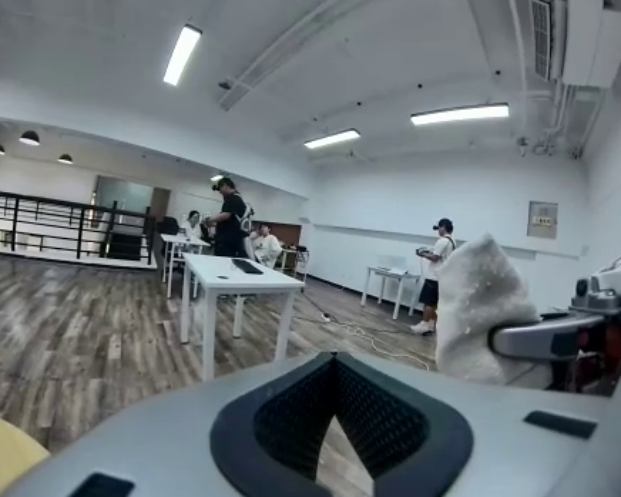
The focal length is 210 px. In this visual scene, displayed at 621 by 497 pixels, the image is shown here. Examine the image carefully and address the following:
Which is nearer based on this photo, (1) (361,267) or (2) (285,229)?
(1) (361,267)

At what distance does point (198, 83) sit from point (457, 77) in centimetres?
420.2

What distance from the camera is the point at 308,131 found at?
174.67 inches

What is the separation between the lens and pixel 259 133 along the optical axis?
14.899 ft

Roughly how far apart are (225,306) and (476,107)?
3.92 m

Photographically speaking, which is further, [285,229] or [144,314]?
[285,229]

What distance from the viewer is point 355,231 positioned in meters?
4.97

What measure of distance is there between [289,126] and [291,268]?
12.042ft

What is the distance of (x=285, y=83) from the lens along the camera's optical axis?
305.7 cm

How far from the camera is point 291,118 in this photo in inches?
160.46

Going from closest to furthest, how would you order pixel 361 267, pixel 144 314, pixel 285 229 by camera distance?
pixel 144 314
pixel 361 267
pixel 285 229

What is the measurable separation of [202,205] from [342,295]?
5385 mm

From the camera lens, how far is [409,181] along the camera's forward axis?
3.94 meters

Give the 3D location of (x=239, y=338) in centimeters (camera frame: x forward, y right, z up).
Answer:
(198.9, -70.2, -87.5)

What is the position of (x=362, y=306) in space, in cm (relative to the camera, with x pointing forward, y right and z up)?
(378.4, 94.5, -107.7)

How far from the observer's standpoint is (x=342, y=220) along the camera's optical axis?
5.13 metres

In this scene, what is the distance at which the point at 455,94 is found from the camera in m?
2.25
